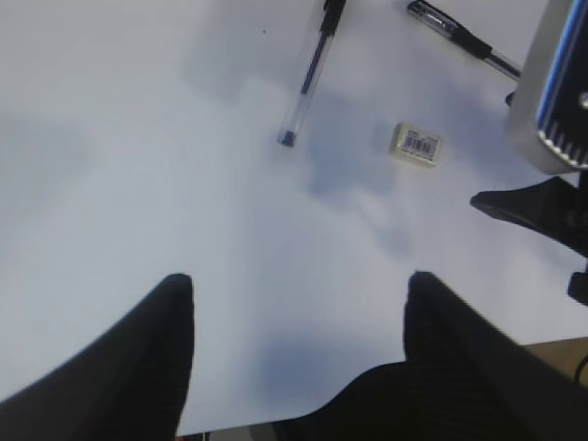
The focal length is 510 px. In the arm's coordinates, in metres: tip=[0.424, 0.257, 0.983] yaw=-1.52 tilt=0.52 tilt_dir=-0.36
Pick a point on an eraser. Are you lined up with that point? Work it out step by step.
Eraser: at (416, 140)
Spot straight below the gripper: (222, 257)
Gap right in the picture ~ 0.130 m
Gap up in the picture ~ 0.079 m
Picture right, in the arm's axes = (cos(yaw), sin(yaw)) = (cos(-1.52), sin(-1.52)) = (0.051, -0.999)
Picture up, in the arm's axes = (-sin(yaw), cos(yaw)) = (0.999, 0.051)
Move = gap right * picture right + gap up * picture up = 0.130 * (0.051, -0.999) + 0.079 * (0.999, 0.051) = (0.086, -0.126) m
Target = tip + move = (0.424, 0.257) + (0.086, -0.126) = (0.510, 0.131) m
Distance to move = sqrt(0.086**2 + (-0.126)**2) = 0.153 m
Lined up (within 0.02 m)? 0.153 >= 0.02, so no
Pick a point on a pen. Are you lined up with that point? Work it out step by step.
Pen: at (320, 48)
Spot straight below the gripper: (222, 257)
Gap right in the picture ~ 0.064 m
Gap up in the picture ~ 0.142 m
Picture right, in the arm's axes = (cos(yaw), sin(yaw)) = (cos(-1.52), sin(-1.52)) = (0.051, -0.999)
Picture up, in the arm's axes = (-sin(yaw), cos(yaw)) = (0.999, 0.051)
Move = gap right * picture right + gap up * picture up = 0.064 * (0.051, -0.999) + 0.142 * (0.999, 0.051) = (0.145, -0.057) m
Target = tip + move = (0.424, 0.257) + (0.145, -0.057) = (0.569, 0.200) m
Distance to move = sqrt(0.145**2 + (-0.057)**2) = 0.156 m
Lined up (within 0.02 m)? 0.156 >= 0.02, so no
